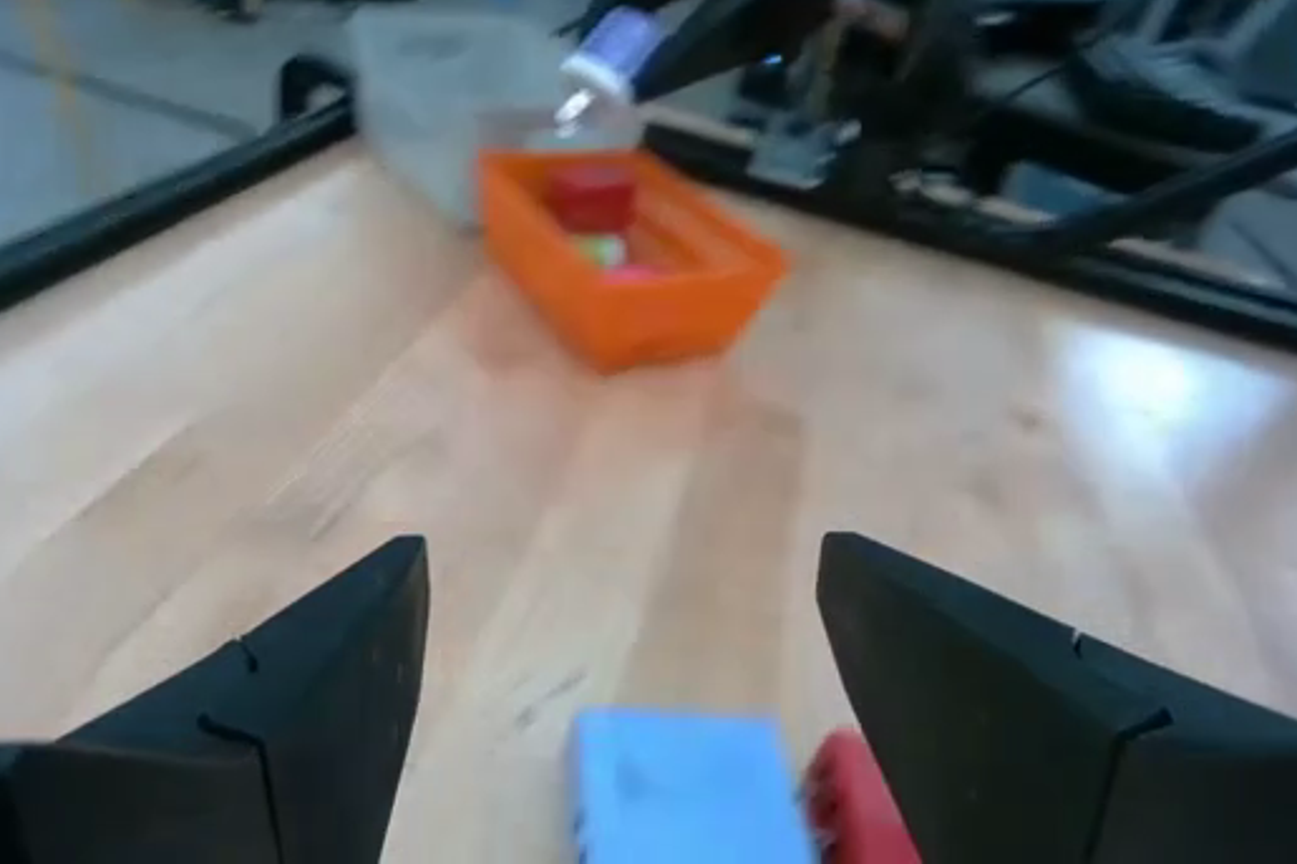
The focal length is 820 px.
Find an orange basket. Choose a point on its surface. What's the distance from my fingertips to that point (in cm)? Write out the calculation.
Where the fingertips would meet: pixel (621, 561), depth ≈ 11.0 cm
Orange basket: pixel (666, 318), depth ≈ 38.6 cm
Forward = object depth − fingertip depth = 38.6 − 11.0 = 27.6 cm
Right of the fingertips ≈ 4.7 cm
Down from the fingertips ≈ -6.6 cm
Distance = √(forward² + right² + down²) = √(27.6² + 4.7² + (-6.6)²) = 28.8 cm
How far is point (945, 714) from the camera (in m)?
0.078
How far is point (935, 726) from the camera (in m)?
0.080
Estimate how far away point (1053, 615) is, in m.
0.312
